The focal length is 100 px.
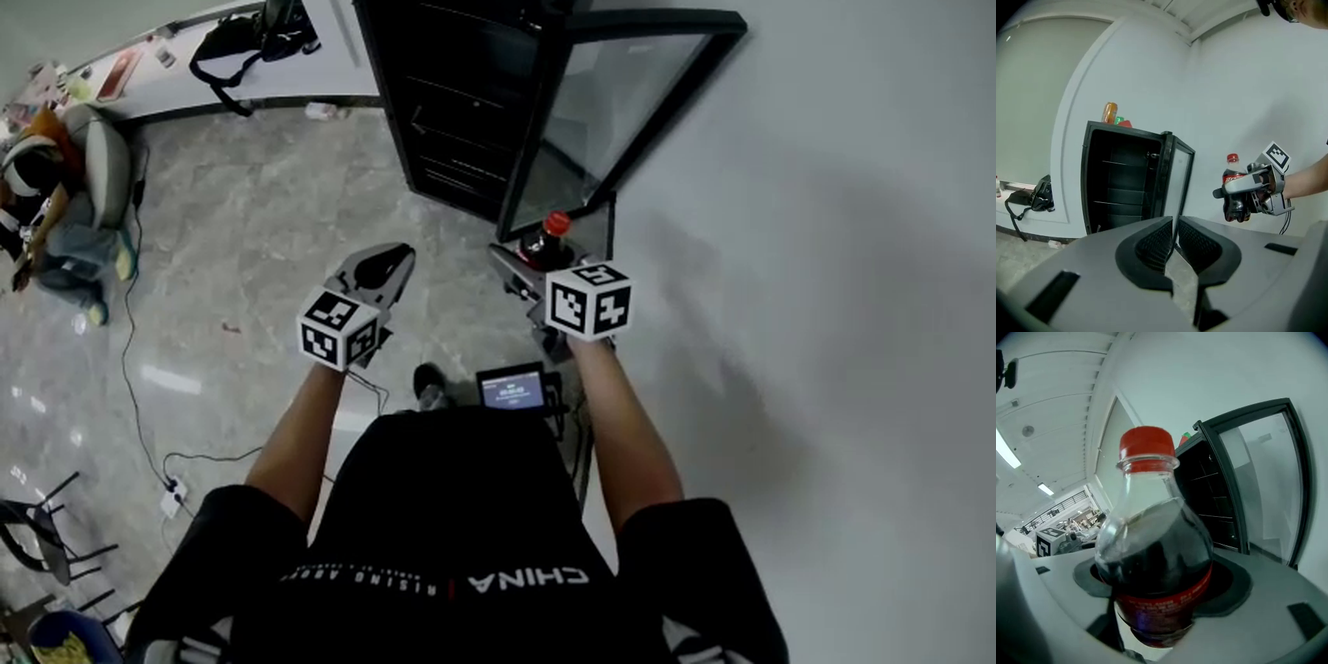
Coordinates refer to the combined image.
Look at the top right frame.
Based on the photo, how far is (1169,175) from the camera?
44.8cm

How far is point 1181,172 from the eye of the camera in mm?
700

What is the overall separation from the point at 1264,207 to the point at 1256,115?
599 millimetres

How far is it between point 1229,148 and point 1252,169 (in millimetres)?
433

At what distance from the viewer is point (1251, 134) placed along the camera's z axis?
0.42 metres

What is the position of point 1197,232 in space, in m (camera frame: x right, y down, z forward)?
(0.028, 0.057, 0.070)

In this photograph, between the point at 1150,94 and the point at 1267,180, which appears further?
the point at 1150,94

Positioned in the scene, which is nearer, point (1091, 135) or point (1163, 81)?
point (1091, 135)

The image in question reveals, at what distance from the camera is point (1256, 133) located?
39.5 cm

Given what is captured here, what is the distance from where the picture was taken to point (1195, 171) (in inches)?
29.68

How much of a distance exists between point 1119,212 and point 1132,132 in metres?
0.66

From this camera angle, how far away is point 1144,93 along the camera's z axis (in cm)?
74.4

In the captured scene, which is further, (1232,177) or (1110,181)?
(1110,181)

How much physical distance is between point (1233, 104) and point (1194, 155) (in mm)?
500

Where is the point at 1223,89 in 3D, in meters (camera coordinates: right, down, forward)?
(0.467, -0.619, 0.563)

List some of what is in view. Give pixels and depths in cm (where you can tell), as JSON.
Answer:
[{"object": "dark wire shelves", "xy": [1119, 204]}, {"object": "black fridge", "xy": [1123, 182], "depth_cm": 75.1}]

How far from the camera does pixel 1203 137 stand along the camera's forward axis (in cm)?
72.0

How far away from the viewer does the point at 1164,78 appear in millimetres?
787
